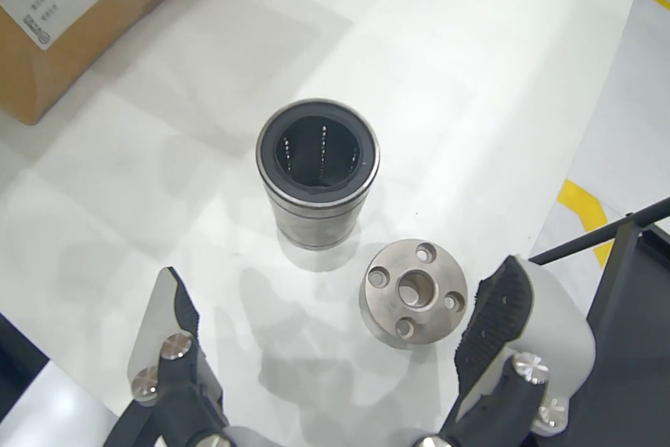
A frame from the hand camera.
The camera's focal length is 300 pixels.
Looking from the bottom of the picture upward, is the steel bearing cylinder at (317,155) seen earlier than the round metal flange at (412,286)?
no

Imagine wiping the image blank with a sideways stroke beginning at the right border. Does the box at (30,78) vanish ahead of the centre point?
no

